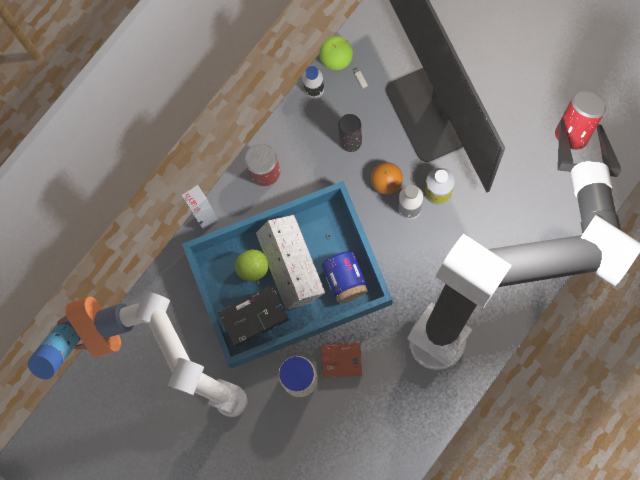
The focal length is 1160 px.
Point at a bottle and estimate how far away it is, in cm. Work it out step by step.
Location: (439, 186)
Opposite edges: (426, 184), (452, 188)
Apparent size = √((452 − 426)² + (188 − 184)²) = 26 px
Actual size ≈ 5.9 cm
Depth = focal length × actual size ÷ apparent size = 1160 × 5.9 ÷ 26 = 263.2 cm
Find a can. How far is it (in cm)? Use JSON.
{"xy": [350, 132], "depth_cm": 263.8}
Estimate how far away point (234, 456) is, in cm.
262.0
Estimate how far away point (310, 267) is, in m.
2.64
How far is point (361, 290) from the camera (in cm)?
261.8
